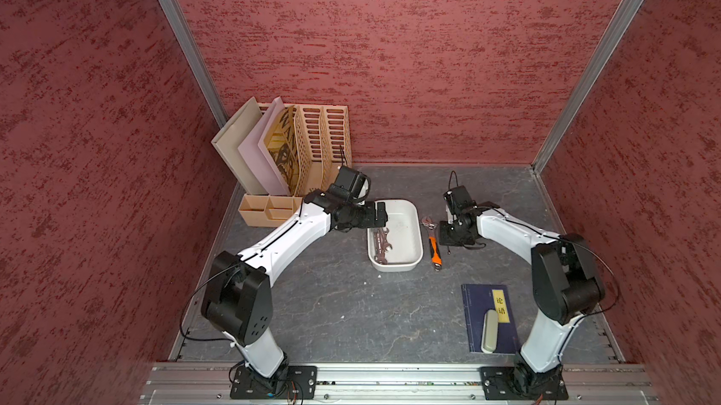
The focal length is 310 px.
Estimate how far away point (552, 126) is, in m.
1.120
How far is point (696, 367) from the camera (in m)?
0.649
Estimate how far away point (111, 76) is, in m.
0.645
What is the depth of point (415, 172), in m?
1.216
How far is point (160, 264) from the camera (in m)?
0.790
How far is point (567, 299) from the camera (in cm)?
49.5
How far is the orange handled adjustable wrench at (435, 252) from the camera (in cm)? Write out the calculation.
True size: about 10.7 cm
Edges: (432, 236), (438, 268)
Apparent size = sqrt((438 - 432)^2 + (268 - 236)^2) = 33 px
Distance from the camera = focal length * true size / apparent size = 310 * 10.7 / 33 = 100.5 cm
